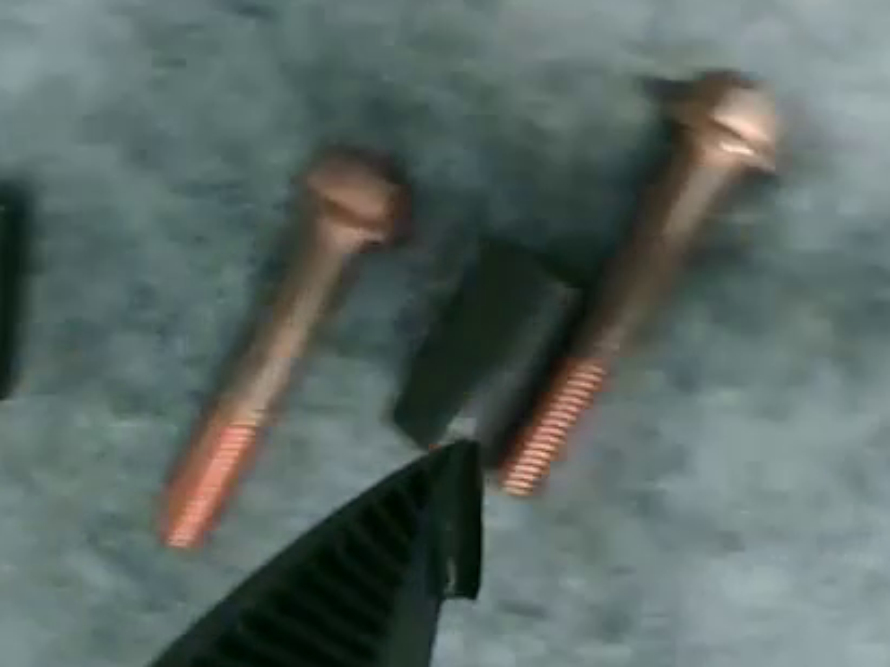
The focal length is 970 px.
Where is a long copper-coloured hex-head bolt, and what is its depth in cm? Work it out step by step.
Location: (356, 200)
Opposite edges: (165, 499), (377, 164)
Size in pixels = √((377 - 165)² + (499 - 164)²) = 396 px
Actual size ≈ 6.6 cm
Distance = focal length · actual size / size in pixels = 970 · 6.6 / 396 = 16.2 cm
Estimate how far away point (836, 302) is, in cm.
14.9
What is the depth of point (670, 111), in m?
0.15
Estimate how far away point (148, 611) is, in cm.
16.6
